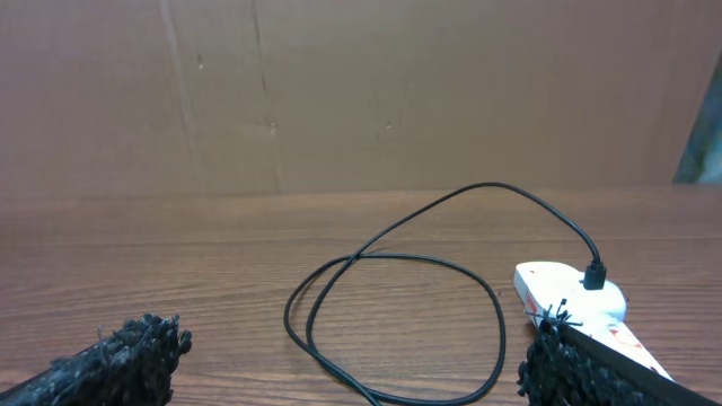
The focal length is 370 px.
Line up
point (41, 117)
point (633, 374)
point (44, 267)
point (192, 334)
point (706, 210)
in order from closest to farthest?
1. point (633, 374)
2. point (192, 334)
3. point (44, 267)
4. point (706, 210)
5. point (41, 117)

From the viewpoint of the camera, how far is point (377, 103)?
22.96 inches

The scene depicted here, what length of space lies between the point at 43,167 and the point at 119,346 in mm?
799

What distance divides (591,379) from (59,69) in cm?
78.4

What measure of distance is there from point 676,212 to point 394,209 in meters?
0.398

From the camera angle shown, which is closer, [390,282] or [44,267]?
[390,282]

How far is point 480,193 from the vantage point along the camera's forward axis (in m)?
0.602

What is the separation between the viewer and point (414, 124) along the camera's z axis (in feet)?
1.944

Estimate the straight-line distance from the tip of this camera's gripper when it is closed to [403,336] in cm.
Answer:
26.0

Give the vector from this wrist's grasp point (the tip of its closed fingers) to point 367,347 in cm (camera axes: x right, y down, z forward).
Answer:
(0.9, 9.6, 23.1)

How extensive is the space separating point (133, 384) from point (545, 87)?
2.036 ft

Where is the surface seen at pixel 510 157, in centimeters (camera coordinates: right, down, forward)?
(25.3, -7.2, 60.4)

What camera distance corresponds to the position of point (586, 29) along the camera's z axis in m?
0.519

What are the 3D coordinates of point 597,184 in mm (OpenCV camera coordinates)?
(403, -28, 612)

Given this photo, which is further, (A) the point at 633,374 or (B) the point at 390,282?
(B) the point at 390,282

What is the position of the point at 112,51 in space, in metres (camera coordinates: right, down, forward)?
(-0.389, -0.237, 0.574)

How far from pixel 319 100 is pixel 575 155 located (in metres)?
0.426

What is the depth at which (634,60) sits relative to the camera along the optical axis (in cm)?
53.1

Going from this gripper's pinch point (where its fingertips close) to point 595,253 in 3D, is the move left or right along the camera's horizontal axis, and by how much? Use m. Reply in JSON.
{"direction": "right", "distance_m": 0.191}

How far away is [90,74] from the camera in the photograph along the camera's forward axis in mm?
591

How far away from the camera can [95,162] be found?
65.5cm

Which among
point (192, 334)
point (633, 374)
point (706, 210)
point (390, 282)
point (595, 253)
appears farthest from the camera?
point (706, 210)

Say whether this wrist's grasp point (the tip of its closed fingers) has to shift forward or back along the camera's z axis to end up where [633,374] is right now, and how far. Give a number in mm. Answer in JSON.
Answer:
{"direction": "back", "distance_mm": 30}

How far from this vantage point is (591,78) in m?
0.545

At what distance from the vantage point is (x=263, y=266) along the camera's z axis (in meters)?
0.448

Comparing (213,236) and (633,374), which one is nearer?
(633,374)

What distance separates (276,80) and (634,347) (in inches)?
21.37
